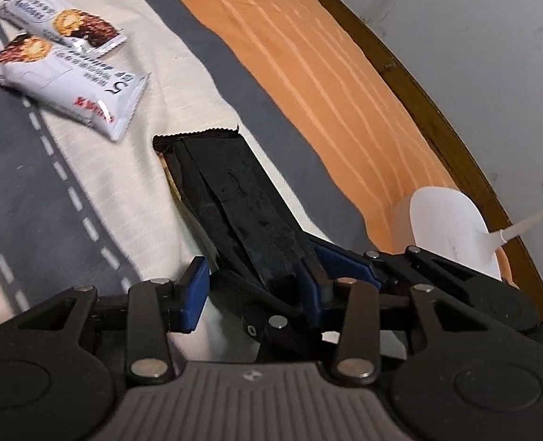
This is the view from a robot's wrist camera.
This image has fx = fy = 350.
Could you estimate how far the spot at pixel (201,305) is from the camera?
Answer:
124 mm.
Find the distance between the orange blanket at (292,33) and the black snack packet at (227,195).
Answer:
210 mm.
Determine whether the white container at (452,228) is positioned at a distance of less than 140 mm from the camera.
Answer:
No.
